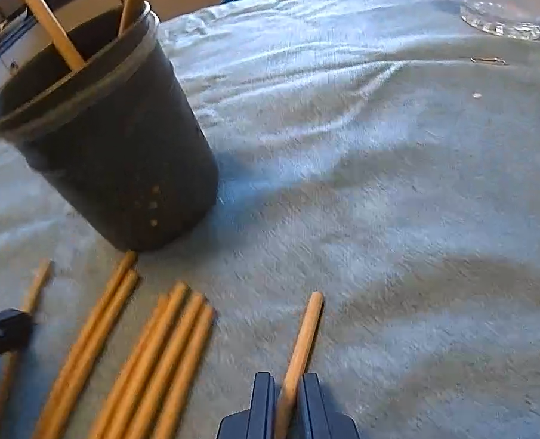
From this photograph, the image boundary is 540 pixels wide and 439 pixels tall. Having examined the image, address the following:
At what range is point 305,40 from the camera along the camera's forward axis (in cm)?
27.8

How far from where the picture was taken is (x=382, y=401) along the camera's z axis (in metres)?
0.110

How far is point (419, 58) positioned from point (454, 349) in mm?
201

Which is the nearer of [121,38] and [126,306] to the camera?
[121,38]

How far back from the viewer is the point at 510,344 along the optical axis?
4.25 inches

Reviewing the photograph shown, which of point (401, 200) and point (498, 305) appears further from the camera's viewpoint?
point (401, 200)

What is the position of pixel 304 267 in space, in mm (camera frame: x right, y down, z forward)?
(14, 20, 150)

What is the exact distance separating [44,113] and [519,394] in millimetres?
191

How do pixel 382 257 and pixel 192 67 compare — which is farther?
pixel 192 67

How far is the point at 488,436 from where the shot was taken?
0.091 m

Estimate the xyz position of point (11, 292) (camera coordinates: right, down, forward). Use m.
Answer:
(-0.171, 0.039, 0.194)

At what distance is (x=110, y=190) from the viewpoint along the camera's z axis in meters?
0.143

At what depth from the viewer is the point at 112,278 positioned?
171mm

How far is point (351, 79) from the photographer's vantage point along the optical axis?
224mm

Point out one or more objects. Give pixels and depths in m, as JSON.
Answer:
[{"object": "dark cup", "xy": [120, 139], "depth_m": 0.128}]

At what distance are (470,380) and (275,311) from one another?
0.261 feet

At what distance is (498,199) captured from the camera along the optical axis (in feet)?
0.481

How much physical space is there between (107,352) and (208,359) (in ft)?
0.175
